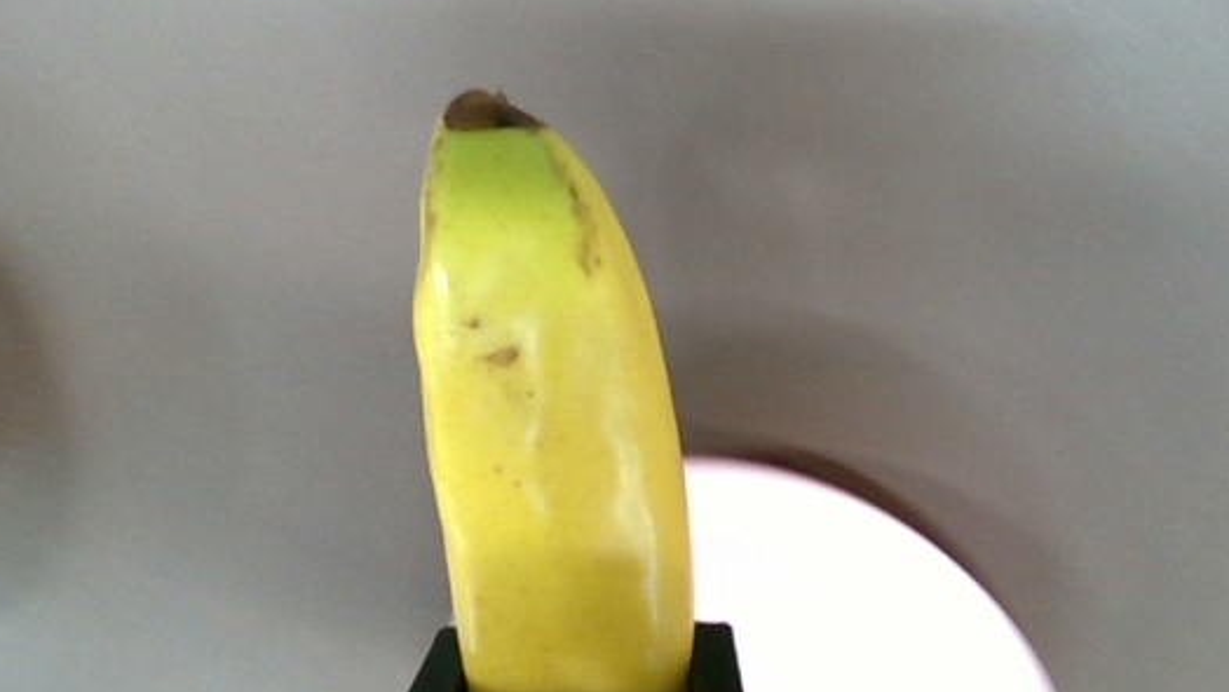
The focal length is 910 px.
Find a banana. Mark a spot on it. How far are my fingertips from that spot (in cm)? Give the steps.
Where the fingertips would meet: at (584, 672), depth ≈ 16.4 cm
Banana: at (552, 442), depth ≈ 12.8 cm
Forward = object depth - fingertip depth = 12.8 - 16.4 = -3.6 cm
Right of the fingertips ≈ -0.2 cm
Down from the fingertips ≈ -4.6 cm
Total distance = sqrt(forward^2 + right^2 + down^2) = sqrt((-3.6)^2 + (-0.2)^2 + (-4.6)^2) = 5.8 cm
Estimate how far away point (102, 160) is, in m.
0.334
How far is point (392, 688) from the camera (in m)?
0.368
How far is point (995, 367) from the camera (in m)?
0.253
